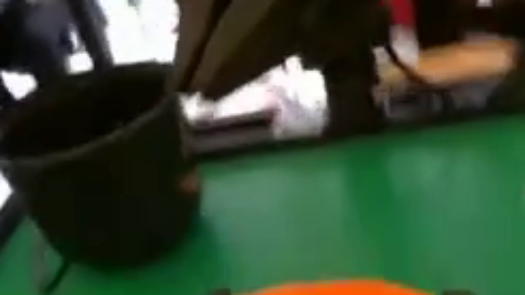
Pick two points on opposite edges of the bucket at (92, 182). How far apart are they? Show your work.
Physical size ≈ 13.6 cm
Edge pixels: (20, 192), (186, 151)
Apparent size = √((186 − 20)² + (192 − 151)²) = 171 px
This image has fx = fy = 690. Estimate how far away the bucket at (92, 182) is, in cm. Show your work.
Distance = focal length × physical size ÷ apparent size = 690 × 13.6 ÷ 171 = 54.9 cm
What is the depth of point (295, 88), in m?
0.78
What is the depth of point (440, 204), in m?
0.57
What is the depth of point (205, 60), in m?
0.18
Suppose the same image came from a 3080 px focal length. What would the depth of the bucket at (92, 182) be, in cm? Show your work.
Distance = focal length × physical size ÷ apparent size = 3080 × 13.6 ÷ 171 = 245.0 cm
